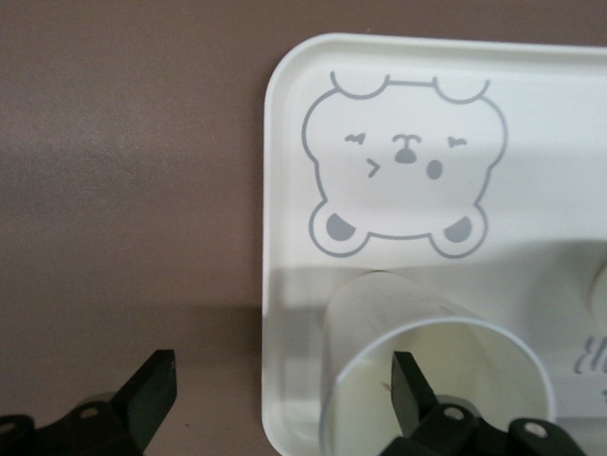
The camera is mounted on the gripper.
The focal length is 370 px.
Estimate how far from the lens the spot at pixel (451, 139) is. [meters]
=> approximately 0.181 meters
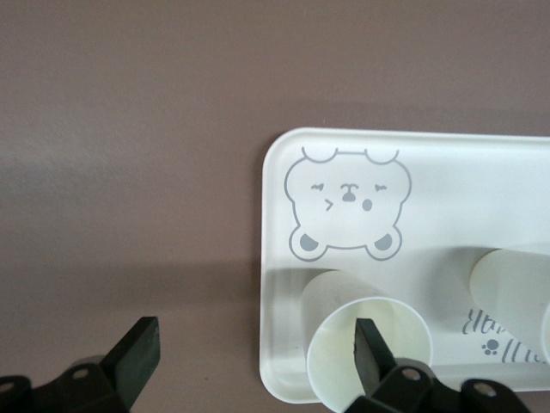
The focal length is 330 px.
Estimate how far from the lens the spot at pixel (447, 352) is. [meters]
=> approximately 0.290 meters
